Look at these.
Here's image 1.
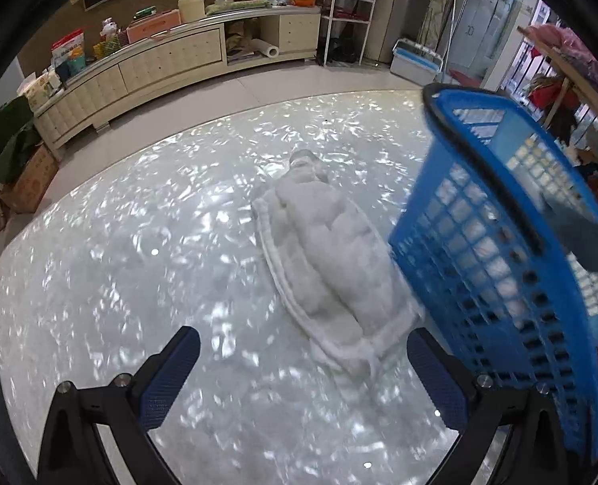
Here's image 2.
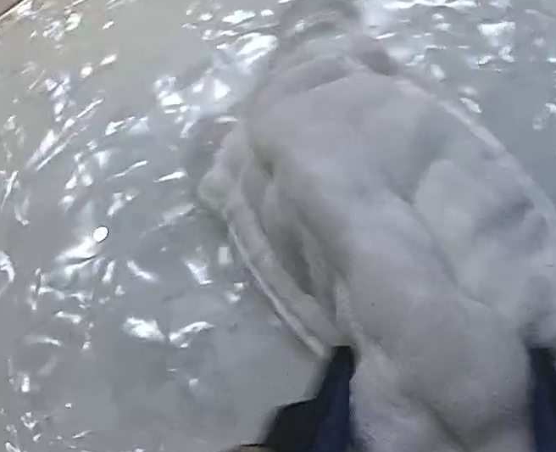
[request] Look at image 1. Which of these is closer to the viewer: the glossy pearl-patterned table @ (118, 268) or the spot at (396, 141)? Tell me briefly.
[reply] The glossy pearl-patterned table @ (118, 268) is in front.
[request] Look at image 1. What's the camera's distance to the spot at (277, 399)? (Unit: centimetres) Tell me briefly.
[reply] That's 13.9cm.
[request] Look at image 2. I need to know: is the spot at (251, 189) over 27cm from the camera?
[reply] No
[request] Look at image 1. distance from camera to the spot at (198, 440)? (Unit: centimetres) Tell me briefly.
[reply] I'd estimate 11.8cm.
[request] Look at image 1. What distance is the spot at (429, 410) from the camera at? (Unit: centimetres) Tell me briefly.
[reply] Around 13.4cm.
